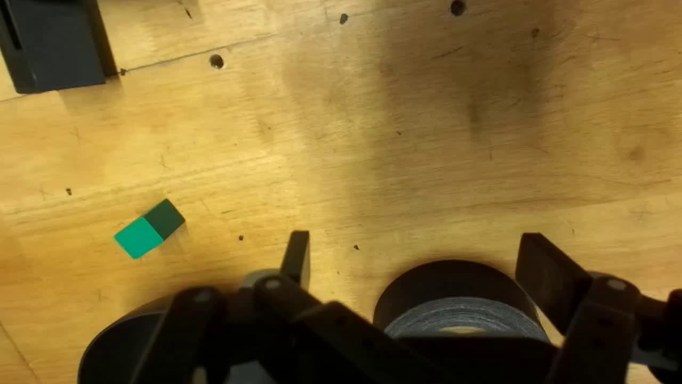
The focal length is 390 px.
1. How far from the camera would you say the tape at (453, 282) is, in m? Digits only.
0.273
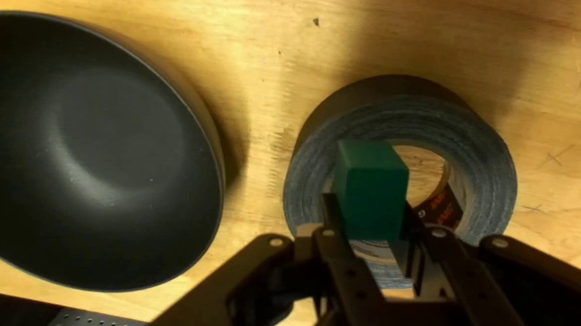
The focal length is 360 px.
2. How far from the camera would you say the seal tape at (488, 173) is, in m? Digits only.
0.188
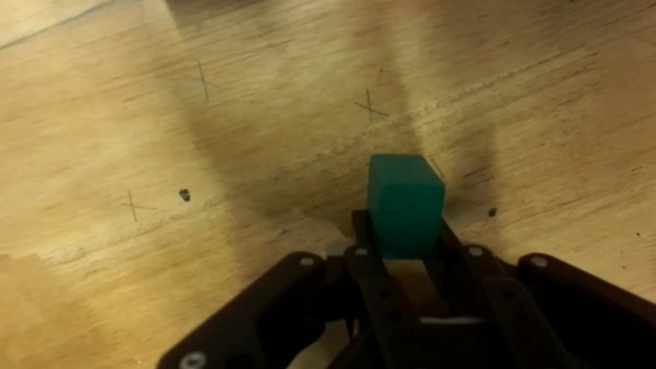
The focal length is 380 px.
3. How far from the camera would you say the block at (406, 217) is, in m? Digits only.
0.140
